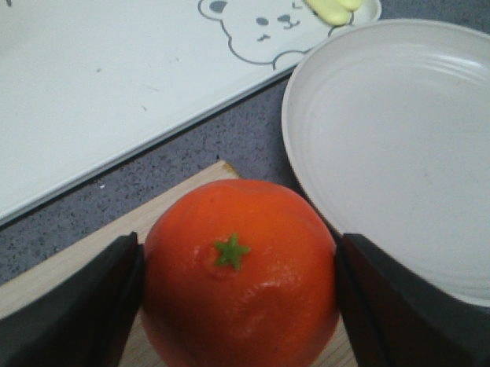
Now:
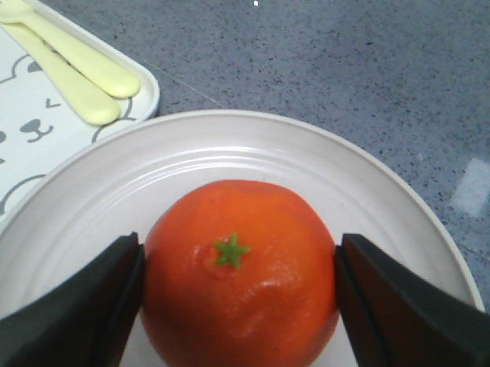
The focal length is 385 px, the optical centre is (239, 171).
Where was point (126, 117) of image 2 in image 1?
[350, 24]
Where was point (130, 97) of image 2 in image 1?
[352, 11]
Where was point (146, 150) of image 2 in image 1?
[381, 41]
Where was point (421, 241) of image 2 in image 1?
out of view
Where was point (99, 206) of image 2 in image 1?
[344, 73]
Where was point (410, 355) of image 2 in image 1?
on the gripper
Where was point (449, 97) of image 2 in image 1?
out of view
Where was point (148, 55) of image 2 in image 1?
out of view
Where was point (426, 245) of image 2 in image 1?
out of view
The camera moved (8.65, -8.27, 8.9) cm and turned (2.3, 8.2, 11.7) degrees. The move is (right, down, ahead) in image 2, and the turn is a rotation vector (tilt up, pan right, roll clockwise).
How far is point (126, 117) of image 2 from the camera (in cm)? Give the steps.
In image 1: (350, 24)
Lens distortion: small
With the camera's turn undone = (350, 24) rotated by (-2.3, -8.2, -11.7) degrees = (263, 32)
Parallax in x = 263 - 126 = 137 px
Pixels from centre = 263 - 239 = 24 px
Depth = (focal length · move right - pixels from centre · move ahead) / parallax = (385 · 8.65 - 24 · 8.9) / 137 = (3330.25 - 213.6) / 137 = 3116.65 / 137 = 22.7 cm
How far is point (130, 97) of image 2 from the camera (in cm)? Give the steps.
In image 1: (352, 11)
Lens distortion: small
With the camera's turn undone = (352, 11) rotated by (-2.3, -8.2, -11.7) degrees = (262, 19)
Parallax in x = 262 - 130 = 132 px
Pixels from centre = 262 - 239 = 23 px
Depth = (focal length · move right - pixels from centre · move ahead) / parallax = (385 · 8.65 - 23 · 8.9) / 132 = (3330.25 - 204.7) / 132 = 3125.55 / 132 = 23.7 cm
